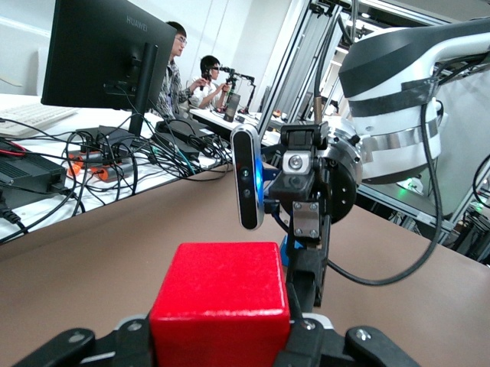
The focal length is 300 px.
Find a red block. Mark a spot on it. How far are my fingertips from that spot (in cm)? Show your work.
Where the fingertips would meet: at (228, 298), depth ≈ 16.4 cm
Red block: at (220, 313), depth ≈ 10.3 cm
Forward = object depth - fingertip depth = 10.3 - 16.4 = -6.1 cm
Right of the fingertips ≈ 0.1 cm
Down from the fingertips ≈ -1.8 cm
Straight-line distance = sqrt(forward^2 + right^2 + down^2) = sqrt((-6.1)^2 + 0.1^2 + (-1.8)^2) = 6.4 cm
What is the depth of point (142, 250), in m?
0.538
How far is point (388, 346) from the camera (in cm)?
10.0
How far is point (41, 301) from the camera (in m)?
0.372
